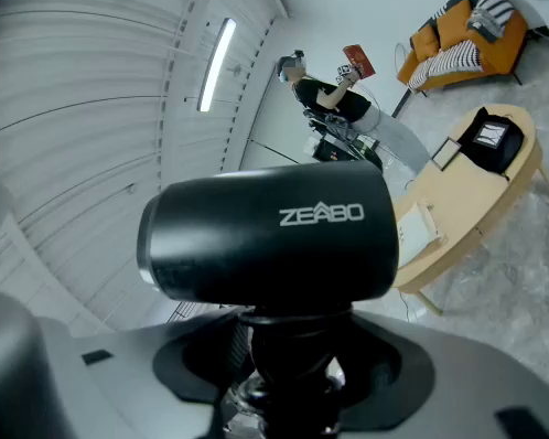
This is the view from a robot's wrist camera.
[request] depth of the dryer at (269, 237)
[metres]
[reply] roughly 0.058m
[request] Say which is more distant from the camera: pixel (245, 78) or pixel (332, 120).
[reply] pixel (245, 78)
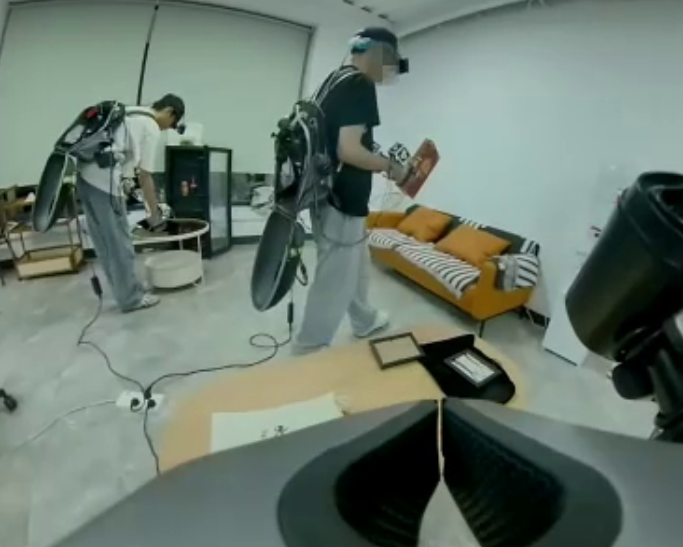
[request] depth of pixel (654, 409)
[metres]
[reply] roughly 0.862m
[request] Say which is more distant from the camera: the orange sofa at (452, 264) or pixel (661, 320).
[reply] the orange sofa at (452, 264)
